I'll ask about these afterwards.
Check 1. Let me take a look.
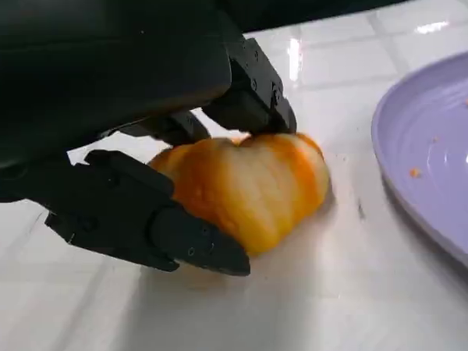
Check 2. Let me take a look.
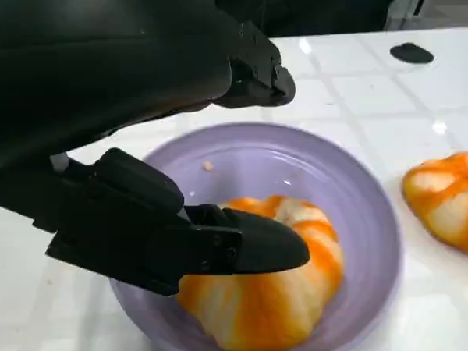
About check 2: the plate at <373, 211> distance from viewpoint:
22.2 centimetres
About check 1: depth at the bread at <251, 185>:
13.2 centimetres
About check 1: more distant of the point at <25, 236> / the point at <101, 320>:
the point at <25, 236>
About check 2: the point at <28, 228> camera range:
23.6 centimetres
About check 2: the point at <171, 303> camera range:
18.5 centimetres
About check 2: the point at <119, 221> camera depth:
8.8 centimetres
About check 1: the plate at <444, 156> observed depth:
16.8 centimetres
